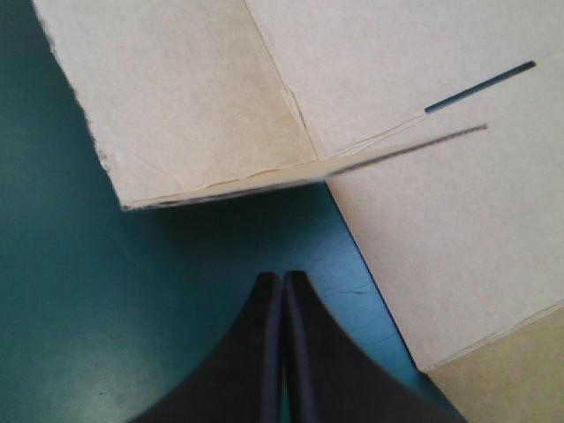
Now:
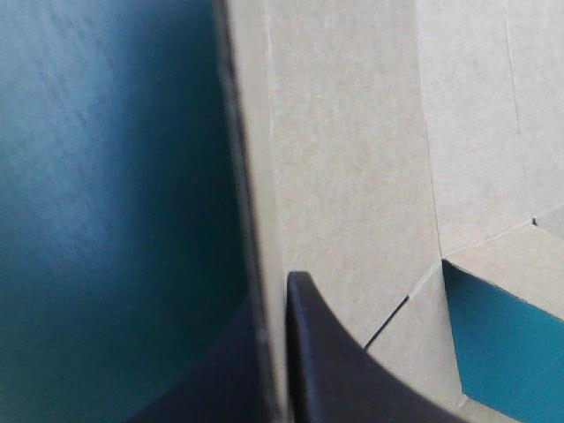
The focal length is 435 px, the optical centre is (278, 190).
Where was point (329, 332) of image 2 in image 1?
on the gripper
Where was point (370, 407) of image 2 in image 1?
on the gripper
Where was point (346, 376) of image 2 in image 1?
on the gripper
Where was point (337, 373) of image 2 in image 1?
on the gripper
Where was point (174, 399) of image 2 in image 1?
on the gripper
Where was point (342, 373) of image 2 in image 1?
on the gripper
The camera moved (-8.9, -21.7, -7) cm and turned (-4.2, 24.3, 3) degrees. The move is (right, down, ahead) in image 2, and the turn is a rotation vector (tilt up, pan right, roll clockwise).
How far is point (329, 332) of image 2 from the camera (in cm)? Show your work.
Same point in image 1: it moves with the camera, so can't triangulate
Estimated depth ≈ 8.5 cm
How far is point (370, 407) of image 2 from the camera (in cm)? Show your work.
Same point in image 1: it moves with the camera, so can't triangulate
Estimated depth ≈ 6.1 cm
